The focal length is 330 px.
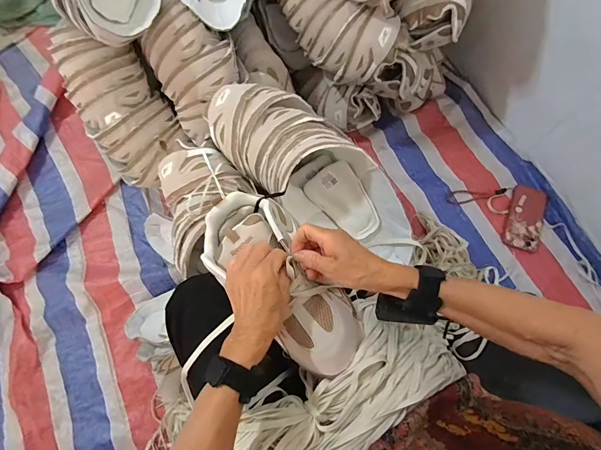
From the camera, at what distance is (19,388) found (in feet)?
2.364

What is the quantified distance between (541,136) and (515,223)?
208mm

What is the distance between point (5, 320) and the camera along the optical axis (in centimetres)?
77.0

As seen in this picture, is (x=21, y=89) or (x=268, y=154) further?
(x=21, y=89)

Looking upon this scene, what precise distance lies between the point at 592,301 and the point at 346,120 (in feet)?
2.218

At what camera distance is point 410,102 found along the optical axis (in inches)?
33.82

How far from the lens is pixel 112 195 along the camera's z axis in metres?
0.861

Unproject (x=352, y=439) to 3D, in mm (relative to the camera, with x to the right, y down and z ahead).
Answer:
(56, 234, 362)

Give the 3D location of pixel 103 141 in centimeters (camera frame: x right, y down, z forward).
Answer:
(-39.5, -16.8, 66.9)

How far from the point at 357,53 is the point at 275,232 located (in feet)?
1.442

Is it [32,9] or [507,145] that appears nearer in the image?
[507,145]

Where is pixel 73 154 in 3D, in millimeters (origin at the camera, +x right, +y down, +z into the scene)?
(-621, -193, 912)

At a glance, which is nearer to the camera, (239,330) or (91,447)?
(239,330)

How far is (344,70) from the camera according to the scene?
0.673 m

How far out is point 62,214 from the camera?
33.27 inches

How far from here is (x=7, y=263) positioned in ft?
2.638

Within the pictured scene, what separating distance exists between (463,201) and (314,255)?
58.3 cm

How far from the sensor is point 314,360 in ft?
1.275

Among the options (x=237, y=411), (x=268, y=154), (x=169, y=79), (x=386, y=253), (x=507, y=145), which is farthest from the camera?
(x=507, y=145)

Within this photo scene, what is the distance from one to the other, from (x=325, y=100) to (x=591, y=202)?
63.6 cm

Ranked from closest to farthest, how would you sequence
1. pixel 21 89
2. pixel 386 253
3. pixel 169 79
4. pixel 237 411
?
pixel 237 411
pixel 386 253
pixel 169 79
pixel 21 89

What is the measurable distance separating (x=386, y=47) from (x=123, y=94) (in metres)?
0.517

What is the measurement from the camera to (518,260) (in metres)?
0.771
